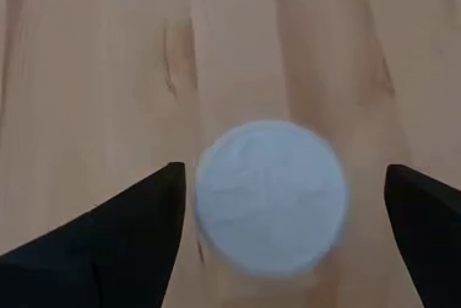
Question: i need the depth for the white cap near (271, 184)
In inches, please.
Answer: about 3.8 in

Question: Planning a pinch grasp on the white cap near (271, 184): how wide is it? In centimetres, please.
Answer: about 3.6 cm

